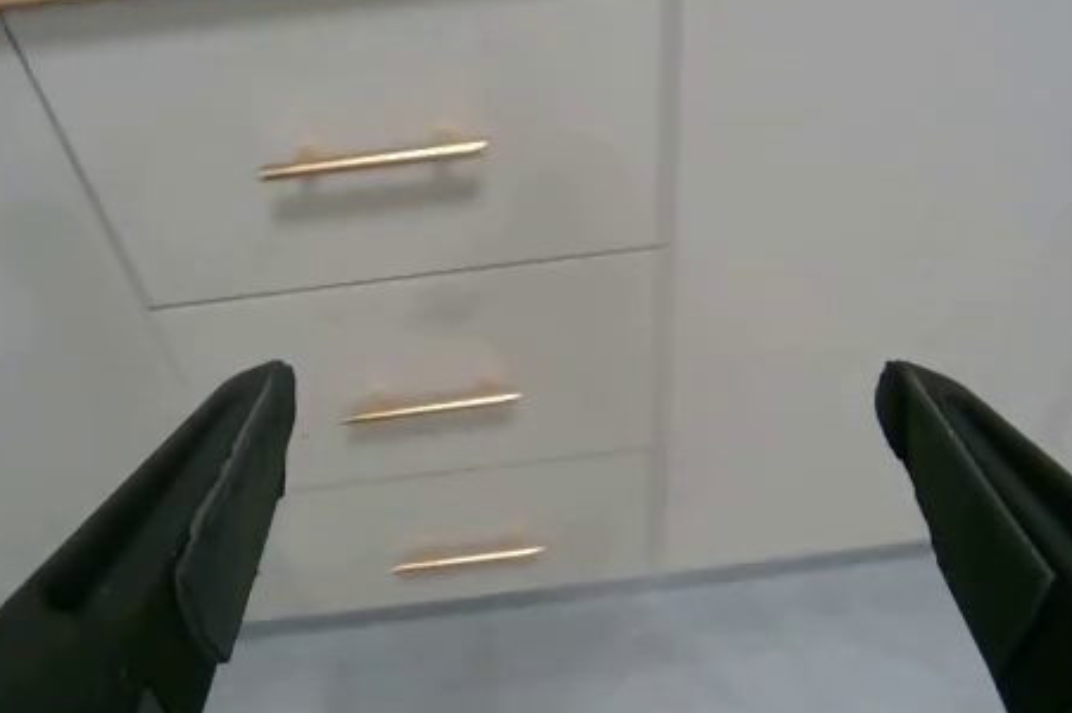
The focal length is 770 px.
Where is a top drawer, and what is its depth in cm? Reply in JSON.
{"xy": [200, 81], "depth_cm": 50.2}
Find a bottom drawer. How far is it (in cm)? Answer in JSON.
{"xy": [455, 524], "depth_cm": 84.3}
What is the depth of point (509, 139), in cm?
55.6
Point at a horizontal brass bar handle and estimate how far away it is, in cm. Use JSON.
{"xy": [455, 150], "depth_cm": 55.0}
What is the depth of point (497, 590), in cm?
92.5
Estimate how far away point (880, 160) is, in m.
0.603
